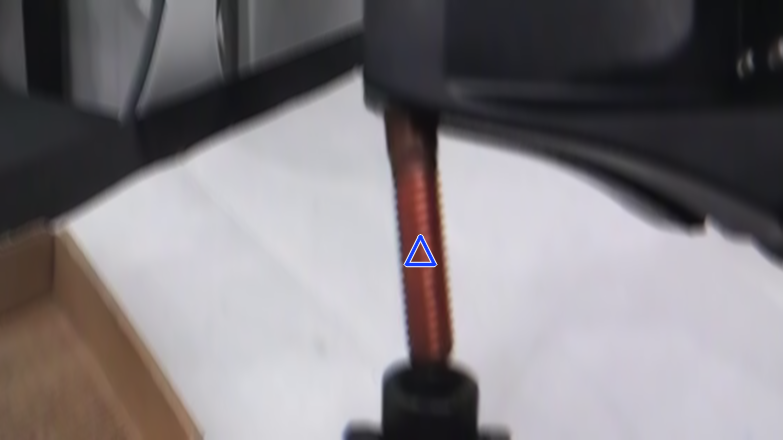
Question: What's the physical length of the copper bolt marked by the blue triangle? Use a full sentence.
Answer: At its longest, the copper bolt marked by the blue triangle measures roughly 0.038 metres.

